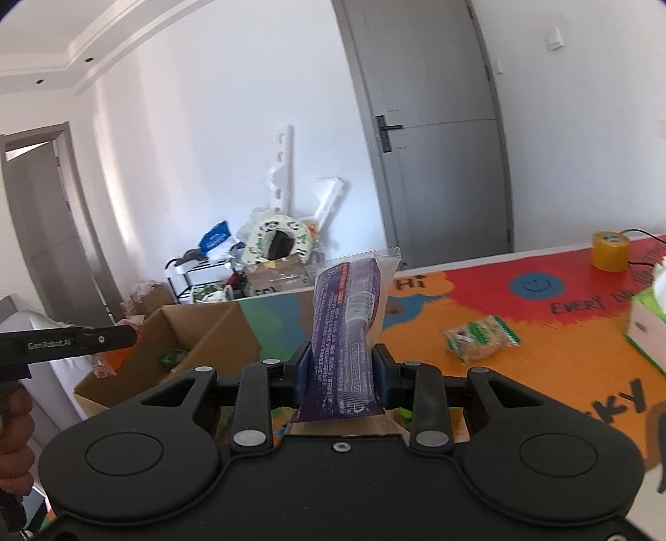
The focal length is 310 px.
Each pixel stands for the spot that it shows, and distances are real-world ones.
range the point at [246, 284] to the point at [92, 183]	1.78 m
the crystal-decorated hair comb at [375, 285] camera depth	not found
distance camera to the colourful mat at [540, 354]	0.30 m
camera distance the point at [102, 219] minus the cardboard box at [188, 333]	1.74 m
